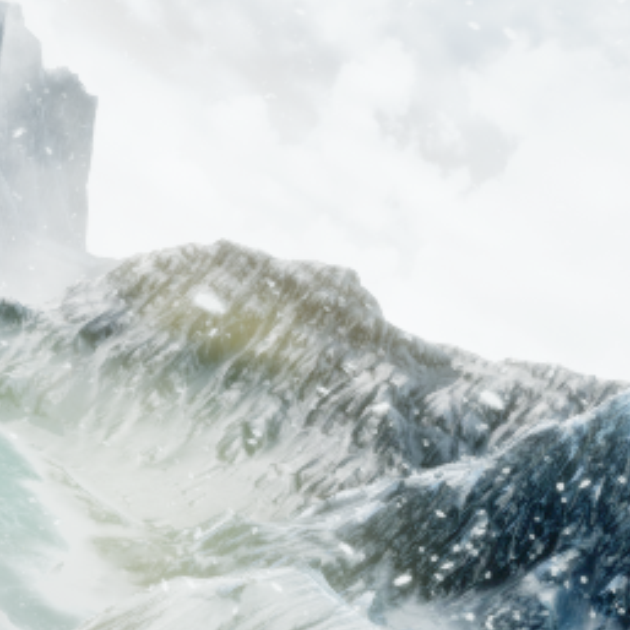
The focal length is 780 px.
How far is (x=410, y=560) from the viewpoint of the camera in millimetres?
9703

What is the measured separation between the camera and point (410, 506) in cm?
1026

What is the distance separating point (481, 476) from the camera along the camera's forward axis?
1097 cm

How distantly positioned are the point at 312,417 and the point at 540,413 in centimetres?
459

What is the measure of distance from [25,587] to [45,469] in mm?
3650

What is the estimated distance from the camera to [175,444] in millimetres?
12635

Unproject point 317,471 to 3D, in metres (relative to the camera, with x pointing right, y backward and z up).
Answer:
(-0.04, -12.81, -2.58)

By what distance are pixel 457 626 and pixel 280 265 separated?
27.6 feet

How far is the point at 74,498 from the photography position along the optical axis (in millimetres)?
9602

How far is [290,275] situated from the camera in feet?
51.7

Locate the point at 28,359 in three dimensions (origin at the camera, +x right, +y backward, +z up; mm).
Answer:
(-4893, -12665, -774)

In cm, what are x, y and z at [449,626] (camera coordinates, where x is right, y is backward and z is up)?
(141, -893, -346)

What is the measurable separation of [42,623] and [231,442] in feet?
21.7

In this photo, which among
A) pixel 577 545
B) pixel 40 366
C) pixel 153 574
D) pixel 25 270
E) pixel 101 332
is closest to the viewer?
pixel 153 574

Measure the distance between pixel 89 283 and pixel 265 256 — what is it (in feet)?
12.0

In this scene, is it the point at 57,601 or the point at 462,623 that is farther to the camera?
the point at 462,623

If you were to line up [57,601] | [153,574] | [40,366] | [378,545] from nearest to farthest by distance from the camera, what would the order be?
[57,601]
[153,574]
[378,545]
[40,366]

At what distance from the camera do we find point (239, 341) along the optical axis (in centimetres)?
1455

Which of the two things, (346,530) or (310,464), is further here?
(310,464)

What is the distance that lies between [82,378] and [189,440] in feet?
7.01

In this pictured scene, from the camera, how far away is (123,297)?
14629 mm

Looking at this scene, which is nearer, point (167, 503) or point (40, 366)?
point (167, 503)

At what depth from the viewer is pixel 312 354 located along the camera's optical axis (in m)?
14.7
